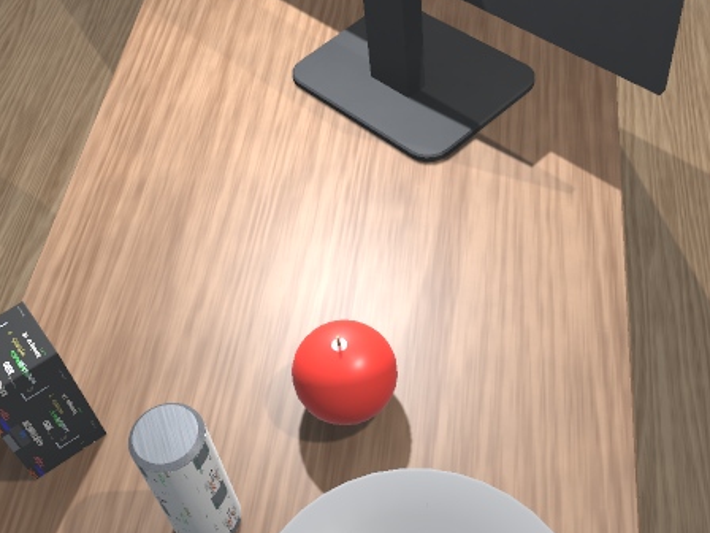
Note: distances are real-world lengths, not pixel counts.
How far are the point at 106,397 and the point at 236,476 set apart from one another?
145mm

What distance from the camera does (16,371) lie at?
26.73 inches

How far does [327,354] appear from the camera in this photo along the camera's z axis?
0.719 m

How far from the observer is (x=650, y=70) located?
0.768m

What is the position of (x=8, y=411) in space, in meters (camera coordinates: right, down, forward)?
(-0.259, 0.108, 0.691)

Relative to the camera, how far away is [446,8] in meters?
1.098

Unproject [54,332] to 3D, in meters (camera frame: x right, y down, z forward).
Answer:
(-0.276, 0.060, 0.856)

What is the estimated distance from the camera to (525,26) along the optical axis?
0.842 meters

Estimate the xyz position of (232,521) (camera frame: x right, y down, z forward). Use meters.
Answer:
(-0.092, 0.190, 0.698)

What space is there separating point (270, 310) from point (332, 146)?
211 mm

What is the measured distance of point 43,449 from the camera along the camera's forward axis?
29.20 inches

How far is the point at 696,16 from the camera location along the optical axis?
239.6 cm

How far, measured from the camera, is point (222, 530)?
2.270 feet

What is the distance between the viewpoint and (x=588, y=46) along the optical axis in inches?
31.54
